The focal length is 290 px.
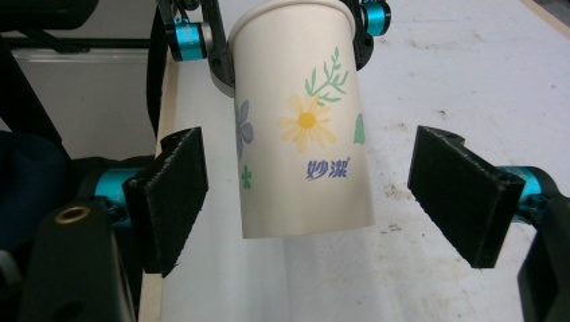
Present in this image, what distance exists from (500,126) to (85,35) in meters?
1.657

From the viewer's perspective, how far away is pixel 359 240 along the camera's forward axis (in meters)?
0.206

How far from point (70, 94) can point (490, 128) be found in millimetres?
1373

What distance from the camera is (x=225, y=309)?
0.576 feet

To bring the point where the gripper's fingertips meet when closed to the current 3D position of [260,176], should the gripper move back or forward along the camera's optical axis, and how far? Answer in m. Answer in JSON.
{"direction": "back", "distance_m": 0.018}

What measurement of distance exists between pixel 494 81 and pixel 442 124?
0.110 m

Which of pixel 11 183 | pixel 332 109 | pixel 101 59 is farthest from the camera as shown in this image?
pixel 101 59

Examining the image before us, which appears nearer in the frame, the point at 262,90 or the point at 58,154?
the point at 262,90

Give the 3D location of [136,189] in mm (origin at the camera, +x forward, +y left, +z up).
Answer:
(65, 33, -7)

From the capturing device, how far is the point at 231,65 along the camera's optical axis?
0.125 m

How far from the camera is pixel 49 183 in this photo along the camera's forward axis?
0.903 ft

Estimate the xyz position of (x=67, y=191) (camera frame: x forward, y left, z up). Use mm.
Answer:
(302, 226, -32)

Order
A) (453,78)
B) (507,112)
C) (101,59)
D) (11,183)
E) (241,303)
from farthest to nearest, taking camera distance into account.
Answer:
1. (101,59)
2. (453,78)
3. (507,112)
4. (11,183)
5. (241,303)

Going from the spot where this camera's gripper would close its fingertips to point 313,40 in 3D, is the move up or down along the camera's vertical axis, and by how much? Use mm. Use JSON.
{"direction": "up", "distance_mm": 46}

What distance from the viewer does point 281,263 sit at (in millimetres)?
193

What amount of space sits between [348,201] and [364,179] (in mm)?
12

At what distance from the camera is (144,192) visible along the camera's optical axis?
0.065 m

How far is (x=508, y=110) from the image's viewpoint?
11.75 inches

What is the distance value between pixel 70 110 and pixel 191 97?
1094 millimetres

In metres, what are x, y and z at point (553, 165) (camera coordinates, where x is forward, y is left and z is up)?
(0.258, -0.238, -0.005)

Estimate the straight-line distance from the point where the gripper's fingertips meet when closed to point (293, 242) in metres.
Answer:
0.103

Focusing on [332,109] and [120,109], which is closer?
[332,109]

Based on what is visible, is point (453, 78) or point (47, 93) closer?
point (453, 78)

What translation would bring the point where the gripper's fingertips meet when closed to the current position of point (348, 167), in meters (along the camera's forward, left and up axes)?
(-0.020, -0.011, 0.004)

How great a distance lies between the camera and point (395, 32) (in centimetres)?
37.2

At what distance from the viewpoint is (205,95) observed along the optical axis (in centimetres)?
28.3
